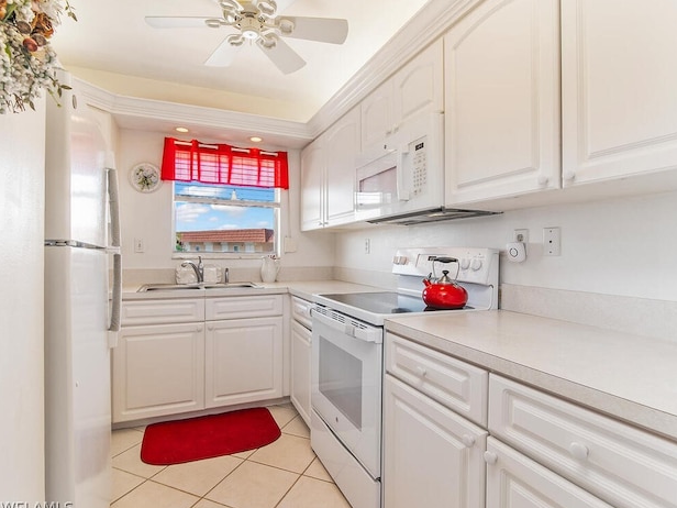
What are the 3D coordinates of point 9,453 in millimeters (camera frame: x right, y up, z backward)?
(-663, -401, -733)

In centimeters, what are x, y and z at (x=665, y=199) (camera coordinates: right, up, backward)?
(101, 17, -113)

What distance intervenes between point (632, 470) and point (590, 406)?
11cm

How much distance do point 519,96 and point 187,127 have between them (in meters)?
2.37

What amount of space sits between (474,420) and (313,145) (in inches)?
99.7

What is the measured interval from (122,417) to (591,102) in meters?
2.85

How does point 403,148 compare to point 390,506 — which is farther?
point 403,148

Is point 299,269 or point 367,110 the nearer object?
point 367,110

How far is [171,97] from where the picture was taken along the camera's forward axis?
2.89 m

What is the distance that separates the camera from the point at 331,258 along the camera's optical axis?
347cm

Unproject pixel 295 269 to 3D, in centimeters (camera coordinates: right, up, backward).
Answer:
(-40, -15, -333)

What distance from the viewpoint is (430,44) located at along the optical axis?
1.66 meters

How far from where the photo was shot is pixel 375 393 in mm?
1456

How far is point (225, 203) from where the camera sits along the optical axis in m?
3.22

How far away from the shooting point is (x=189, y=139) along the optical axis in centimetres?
300

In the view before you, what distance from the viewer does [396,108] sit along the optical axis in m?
1.89

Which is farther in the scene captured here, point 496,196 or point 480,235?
point 480,235

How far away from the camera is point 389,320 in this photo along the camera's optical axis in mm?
1419

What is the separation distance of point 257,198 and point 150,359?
159 centimetres

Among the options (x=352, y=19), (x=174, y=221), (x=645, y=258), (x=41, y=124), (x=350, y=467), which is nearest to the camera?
(x=41, y=124)

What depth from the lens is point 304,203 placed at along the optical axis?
3.24 metres

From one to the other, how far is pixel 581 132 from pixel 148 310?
8.01 feet

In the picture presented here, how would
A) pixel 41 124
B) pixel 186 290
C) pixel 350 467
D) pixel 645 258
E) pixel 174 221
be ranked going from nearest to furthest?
pixel 41 124 → pixel 645 258 → pixel 350 467 → pixel 186 290 → pixel 174 221
